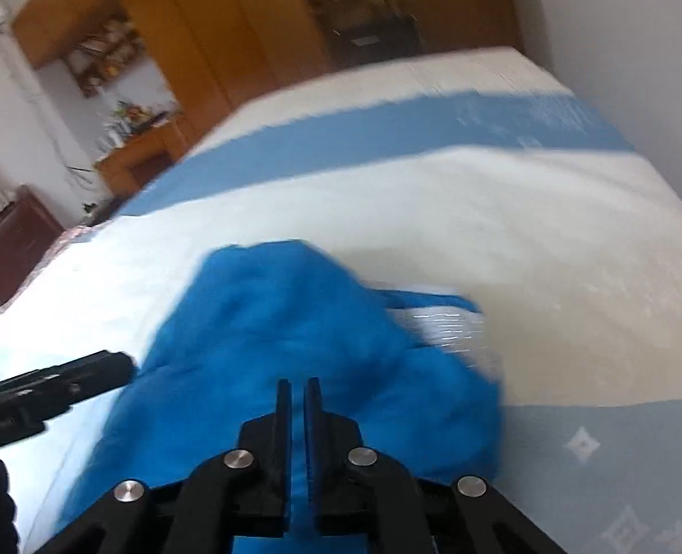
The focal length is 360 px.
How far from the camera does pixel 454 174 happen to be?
1.285 ft

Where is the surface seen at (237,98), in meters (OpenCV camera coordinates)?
(-0.586, -1.091, 1.880)

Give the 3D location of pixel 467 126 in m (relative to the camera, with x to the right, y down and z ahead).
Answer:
(0.199, -0.230, 0.488)

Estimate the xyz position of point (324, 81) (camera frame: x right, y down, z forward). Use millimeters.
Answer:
(-35, -651, 1057)

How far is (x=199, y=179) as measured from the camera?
0.661 meters

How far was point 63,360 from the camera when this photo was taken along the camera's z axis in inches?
13.76

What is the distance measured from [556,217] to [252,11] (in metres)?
1.953

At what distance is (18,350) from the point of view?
1.383 feet

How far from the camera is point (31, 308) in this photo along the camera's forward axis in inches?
20.71

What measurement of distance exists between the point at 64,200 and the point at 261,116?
6.801ft

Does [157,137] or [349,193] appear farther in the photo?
[157,137]

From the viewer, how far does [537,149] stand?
1.283 feet

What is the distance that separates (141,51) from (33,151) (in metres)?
1.082

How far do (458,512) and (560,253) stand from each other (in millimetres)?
267

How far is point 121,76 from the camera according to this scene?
2106 millimetres

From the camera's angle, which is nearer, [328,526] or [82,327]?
[328,526]

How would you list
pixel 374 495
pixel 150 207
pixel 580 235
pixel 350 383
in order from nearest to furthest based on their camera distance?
pixel 374 495, pixel 350 383, pixel 580 235, pixel 150 207

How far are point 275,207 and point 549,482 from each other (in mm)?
421

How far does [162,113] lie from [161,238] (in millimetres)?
2459

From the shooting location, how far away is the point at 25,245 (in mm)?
1596

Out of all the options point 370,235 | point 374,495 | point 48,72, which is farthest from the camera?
point 48,72

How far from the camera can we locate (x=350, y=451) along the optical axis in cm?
7.7

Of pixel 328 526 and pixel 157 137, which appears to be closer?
pixel 328 526
